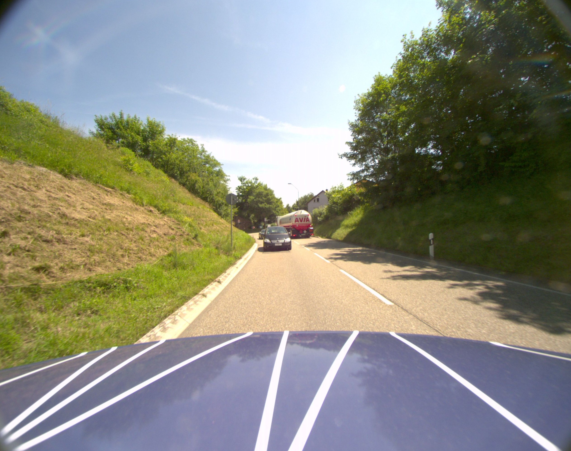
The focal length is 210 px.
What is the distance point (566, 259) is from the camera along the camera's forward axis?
518 cm

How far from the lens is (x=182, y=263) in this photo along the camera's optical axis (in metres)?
6.06

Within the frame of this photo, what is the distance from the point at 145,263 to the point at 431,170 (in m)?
16.6

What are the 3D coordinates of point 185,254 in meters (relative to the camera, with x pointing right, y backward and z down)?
(-3.69, -7.64, 1.07)

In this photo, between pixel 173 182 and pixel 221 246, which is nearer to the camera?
pixel 221 246

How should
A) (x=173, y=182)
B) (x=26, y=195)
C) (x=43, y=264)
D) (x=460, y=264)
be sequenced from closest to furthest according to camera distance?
(x=43, y=264) → (x=26, y=195) → (x=460, y=264) → (x=173, y=182)

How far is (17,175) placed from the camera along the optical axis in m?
5.39

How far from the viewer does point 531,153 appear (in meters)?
8.41

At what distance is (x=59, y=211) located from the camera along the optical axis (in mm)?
5278

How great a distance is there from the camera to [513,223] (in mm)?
7189

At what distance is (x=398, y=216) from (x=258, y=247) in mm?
10497

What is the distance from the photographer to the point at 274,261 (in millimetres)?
9679

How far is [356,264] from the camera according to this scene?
8477 mm

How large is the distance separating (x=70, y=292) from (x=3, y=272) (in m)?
0.91

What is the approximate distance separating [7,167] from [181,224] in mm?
5065

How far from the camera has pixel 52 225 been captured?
4701 millimetres

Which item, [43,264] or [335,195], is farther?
[335,195]

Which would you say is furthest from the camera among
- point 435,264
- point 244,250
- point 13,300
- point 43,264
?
point 244,250

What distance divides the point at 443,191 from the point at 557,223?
25.0 ft

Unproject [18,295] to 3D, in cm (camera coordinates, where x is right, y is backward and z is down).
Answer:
(-377, -292, 98)

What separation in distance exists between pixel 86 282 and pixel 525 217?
1218 centimetres

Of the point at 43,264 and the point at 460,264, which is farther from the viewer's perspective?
the point at 460,264

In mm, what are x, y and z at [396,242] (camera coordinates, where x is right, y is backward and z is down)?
(6596, -12145, 1009)
